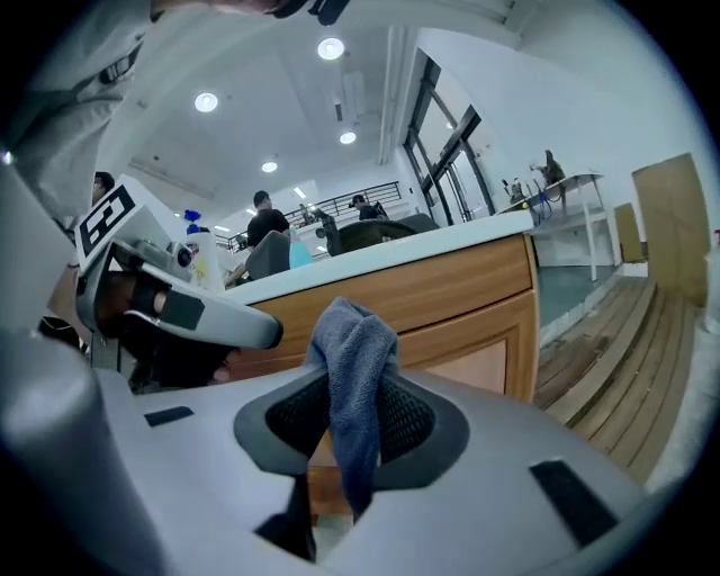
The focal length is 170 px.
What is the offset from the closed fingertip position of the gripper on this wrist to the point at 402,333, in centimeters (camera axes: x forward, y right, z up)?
(7.5, 5.7, -0.3)

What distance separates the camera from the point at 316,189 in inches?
234.07

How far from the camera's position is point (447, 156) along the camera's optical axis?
10.240 ft

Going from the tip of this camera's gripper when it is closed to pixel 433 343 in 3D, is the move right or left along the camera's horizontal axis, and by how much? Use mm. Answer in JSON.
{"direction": "right", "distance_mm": 93}

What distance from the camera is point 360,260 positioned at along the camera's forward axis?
17.5 cm

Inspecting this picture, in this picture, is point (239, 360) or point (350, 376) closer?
point (350, 376)

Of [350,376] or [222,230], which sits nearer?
[350,376]

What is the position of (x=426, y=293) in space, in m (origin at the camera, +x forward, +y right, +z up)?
(0.175, 0.075, -0.010)

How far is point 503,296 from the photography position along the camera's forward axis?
17.1 cm

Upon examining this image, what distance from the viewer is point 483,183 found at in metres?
2.54

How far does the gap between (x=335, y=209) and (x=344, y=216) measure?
0.44m

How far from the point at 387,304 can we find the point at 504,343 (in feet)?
0.56

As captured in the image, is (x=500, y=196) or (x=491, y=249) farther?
(x=500, y=196)

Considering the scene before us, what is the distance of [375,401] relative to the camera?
0.08 m

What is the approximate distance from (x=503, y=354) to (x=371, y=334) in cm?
22.0

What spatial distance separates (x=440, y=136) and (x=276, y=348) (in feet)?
16.77

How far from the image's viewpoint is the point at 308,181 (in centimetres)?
586.7

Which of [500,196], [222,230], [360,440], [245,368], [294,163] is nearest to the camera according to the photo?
[360,440]

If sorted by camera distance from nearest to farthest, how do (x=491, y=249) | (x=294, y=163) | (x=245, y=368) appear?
(x=491, y=249) → (x=245, y=368) → (x=294, y=163)

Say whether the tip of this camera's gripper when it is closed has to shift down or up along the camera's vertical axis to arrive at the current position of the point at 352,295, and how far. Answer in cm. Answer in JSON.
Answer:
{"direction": "up", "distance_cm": 4.1}

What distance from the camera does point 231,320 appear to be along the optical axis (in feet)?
0.30

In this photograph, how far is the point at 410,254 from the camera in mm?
171

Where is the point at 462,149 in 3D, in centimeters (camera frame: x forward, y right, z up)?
(260.8, 215.8, 275.7)

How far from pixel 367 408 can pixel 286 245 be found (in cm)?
112.0

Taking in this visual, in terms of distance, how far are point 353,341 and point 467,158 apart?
13.927 ft

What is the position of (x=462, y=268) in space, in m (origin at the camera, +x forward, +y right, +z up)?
(0.172, 0.117, 0.017)

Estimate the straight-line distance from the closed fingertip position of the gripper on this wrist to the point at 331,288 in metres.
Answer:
0.09
